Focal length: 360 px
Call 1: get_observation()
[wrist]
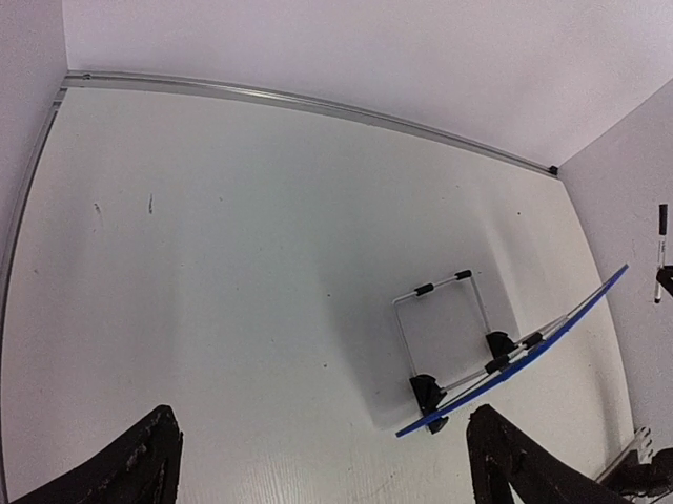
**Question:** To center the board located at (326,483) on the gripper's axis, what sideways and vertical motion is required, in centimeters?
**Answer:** 0.2cm to the left and 26.9cm down

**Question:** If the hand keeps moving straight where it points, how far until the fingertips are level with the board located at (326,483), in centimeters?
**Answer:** 11.5cm

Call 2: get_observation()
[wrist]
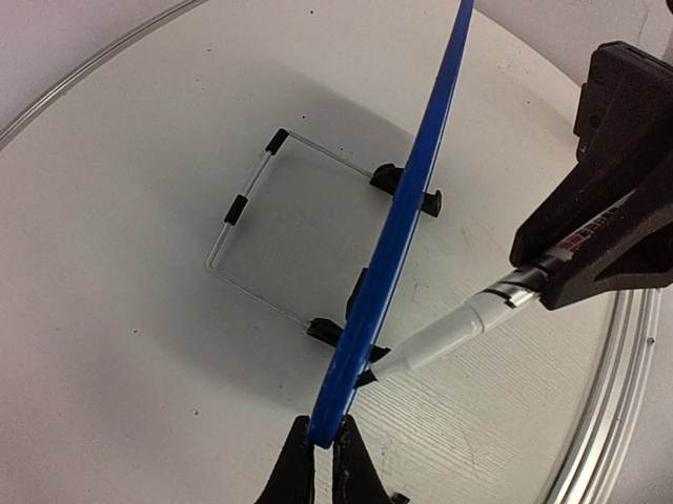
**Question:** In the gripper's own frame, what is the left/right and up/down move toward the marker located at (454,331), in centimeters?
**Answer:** 3.0cm to the right and 3.3cm up

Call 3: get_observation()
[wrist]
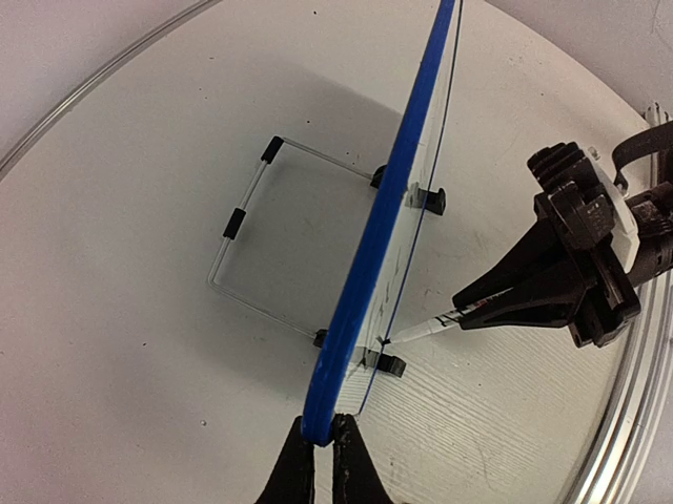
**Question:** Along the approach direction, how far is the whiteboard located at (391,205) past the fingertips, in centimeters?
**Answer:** 1.1cm

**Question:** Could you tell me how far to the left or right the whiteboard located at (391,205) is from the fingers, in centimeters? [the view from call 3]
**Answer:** 1.4cm to the right

